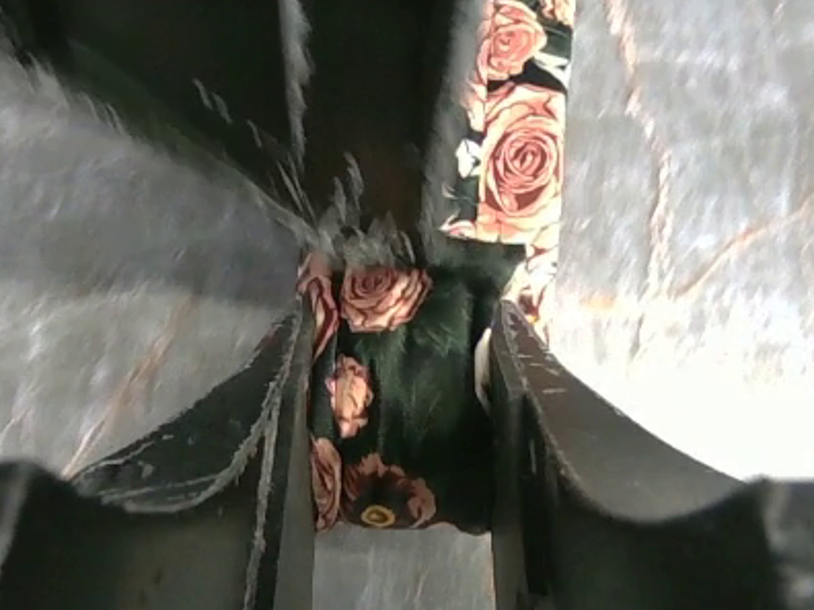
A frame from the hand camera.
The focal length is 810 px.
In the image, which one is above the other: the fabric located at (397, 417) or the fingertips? the fingertips
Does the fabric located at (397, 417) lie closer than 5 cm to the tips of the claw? yes
